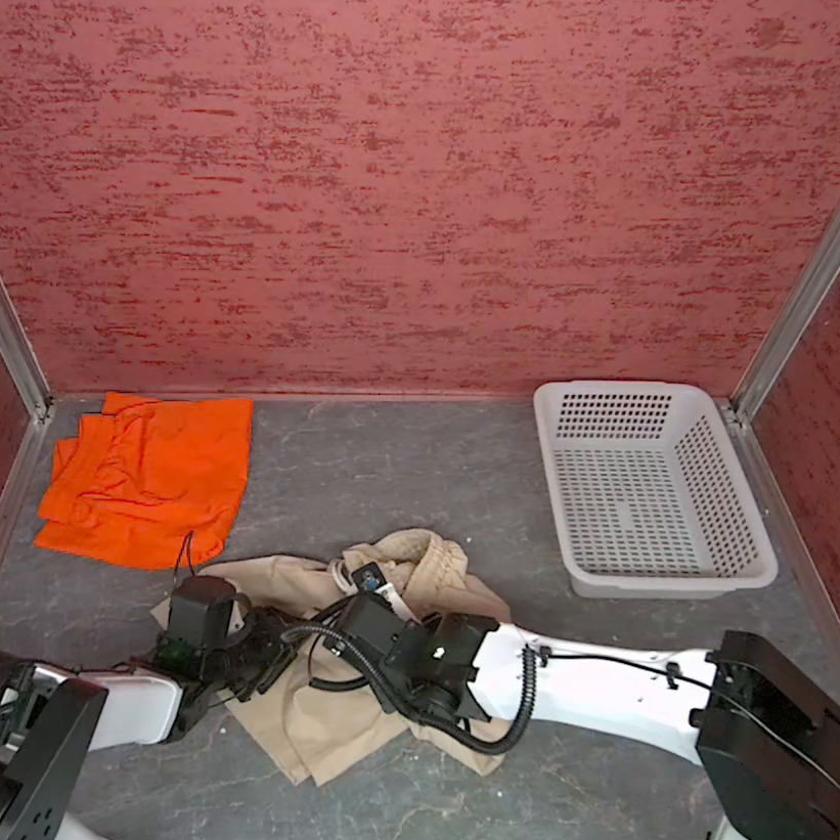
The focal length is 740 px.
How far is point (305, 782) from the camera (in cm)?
84.0
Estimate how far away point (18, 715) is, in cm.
51.8
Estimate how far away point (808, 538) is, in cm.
112.5
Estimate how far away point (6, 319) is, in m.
1.123
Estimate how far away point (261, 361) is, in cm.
121.8
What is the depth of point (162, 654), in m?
0.749
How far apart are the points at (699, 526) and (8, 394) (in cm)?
108.8
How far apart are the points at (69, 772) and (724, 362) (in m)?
1.140
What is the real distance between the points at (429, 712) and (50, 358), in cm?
91.1
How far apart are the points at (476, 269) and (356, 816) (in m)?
0.741
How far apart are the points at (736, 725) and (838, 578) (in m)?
0.745
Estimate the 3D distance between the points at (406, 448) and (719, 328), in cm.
52.8
